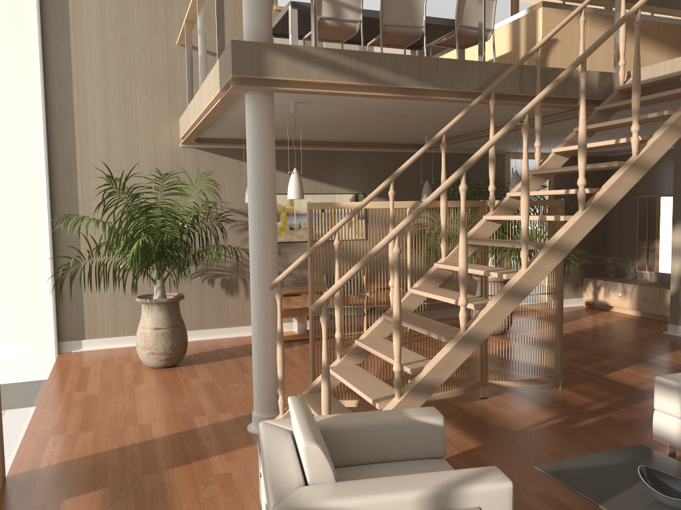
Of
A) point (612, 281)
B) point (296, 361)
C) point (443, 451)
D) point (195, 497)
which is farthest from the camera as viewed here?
point (612, 281)

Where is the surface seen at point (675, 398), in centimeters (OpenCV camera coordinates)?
(190, 81, 335)

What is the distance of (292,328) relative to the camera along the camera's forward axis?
7.74 metres

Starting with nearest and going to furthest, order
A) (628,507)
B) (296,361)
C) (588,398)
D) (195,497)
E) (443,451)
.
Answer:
1. (628,507)
2. (443,451)
3. (195,497)
4. (588,398)
5. (296,361)

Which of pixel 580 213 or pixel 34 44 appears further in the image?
pixel 34 44

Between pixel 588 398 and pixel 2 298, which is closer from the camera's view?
pixel 2 298

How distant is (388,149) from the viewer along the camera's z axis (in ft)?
26.3

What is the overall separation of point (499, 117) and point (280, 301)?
10.6 feet

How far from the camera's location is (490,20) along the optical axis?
5.39 meters

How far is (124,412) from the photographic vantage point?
469 centimetres

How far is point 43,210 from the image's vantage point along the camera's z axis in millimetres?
6061

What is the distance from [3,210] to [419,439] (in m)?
3.10

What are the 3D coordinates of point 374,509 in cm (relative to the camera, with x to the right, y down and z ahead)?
(12, 89, 206)

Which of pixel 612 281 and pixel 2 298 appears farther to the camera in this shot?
pixel 612 281

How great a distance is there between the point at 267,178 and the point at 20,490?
242 centimetres

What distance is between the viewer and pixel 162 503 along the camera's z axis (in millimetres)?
3214

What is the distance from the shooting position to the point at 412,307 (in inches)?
168

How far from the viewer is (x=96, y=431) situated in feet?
14.1

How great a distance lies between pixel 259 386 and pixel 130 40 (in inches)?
185

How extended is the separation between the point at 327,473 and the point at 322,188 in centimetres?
582

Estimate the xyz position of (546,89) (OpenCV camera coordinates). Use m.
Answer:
(1.21, -0.97, 3.46)

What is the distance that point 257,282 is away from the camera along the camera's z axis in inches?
163

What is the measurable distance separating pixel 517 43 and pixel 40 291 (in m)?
5.41
